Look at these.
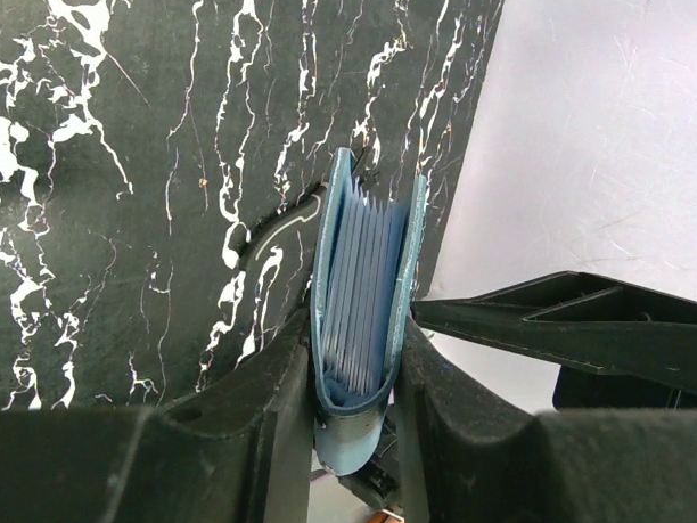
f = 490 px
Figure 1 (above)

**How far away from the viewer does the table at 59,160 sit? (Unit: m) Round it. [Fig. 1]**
0.24

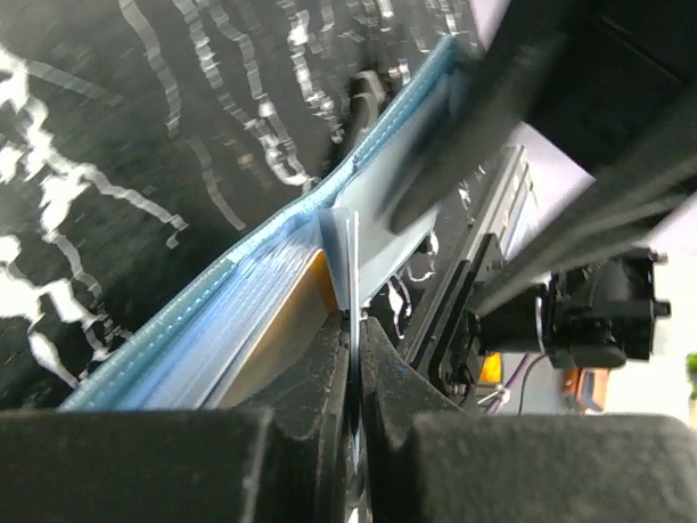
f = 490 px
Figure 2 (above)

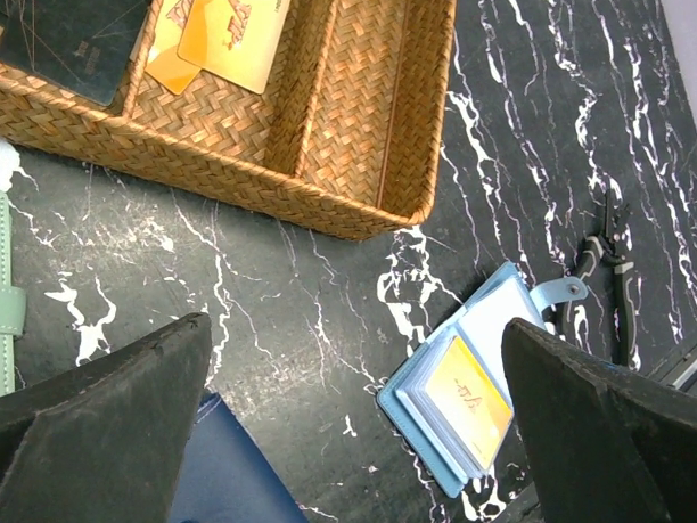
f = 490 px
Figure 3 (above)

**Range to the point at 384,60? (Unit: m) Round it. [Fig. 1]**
0.43

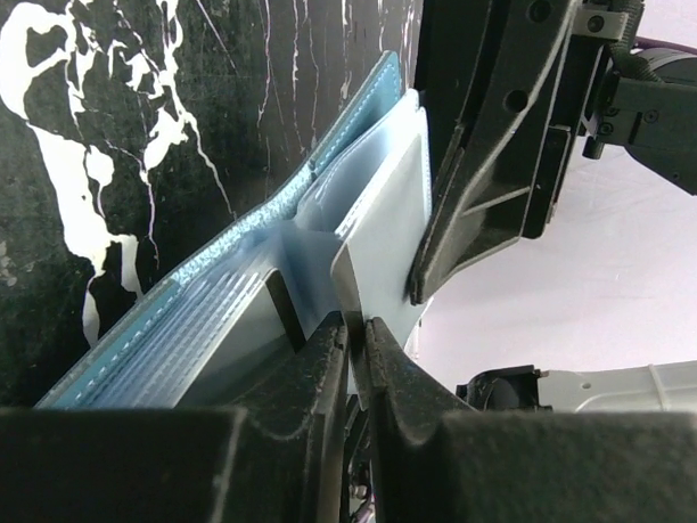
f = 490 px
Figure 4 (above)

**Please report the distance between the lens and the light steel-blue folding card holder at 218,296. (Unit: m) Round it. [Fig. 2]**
0.12

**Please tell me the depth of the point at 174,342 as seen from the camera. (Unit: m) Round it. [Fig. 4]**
0.10

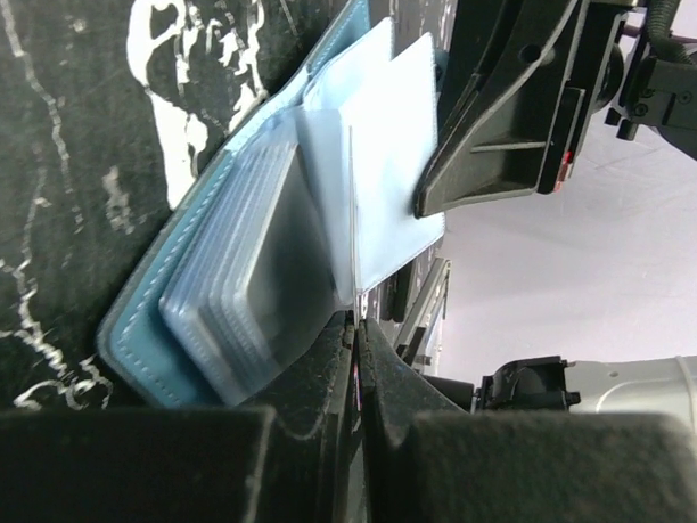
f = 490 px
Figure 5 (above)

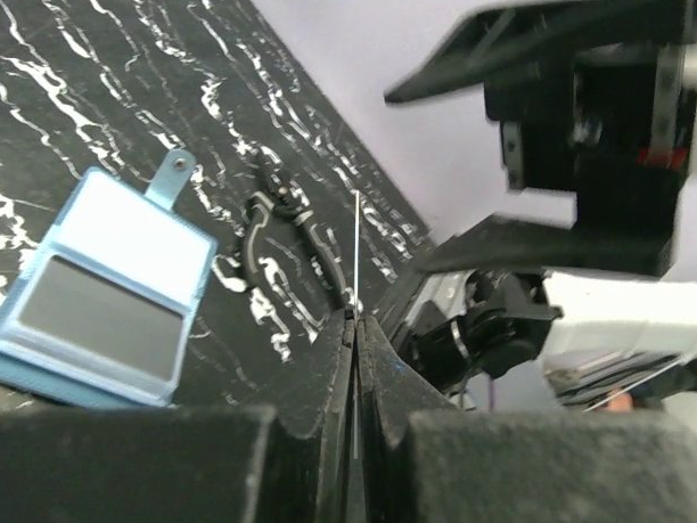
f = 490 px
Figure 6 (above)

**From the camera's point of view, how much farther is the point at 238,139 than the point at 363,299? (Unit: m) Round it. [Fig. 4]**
0.02

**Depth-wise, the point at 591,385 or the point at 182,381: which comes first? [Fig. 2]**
point at 182,381

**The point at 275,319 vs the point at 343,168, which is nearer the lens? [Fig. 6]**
point at 275,319

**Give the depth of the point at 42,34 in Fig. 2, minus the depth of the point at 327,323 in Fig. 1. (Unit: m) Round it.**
0.04

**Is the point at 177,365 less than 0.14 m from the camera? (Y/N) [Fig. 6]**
N

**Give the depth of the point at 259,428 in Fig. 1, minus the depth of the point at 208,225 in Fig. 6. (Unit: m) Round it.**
-0.34

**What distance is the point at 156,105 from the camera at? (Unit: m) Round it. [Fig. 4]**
0.12

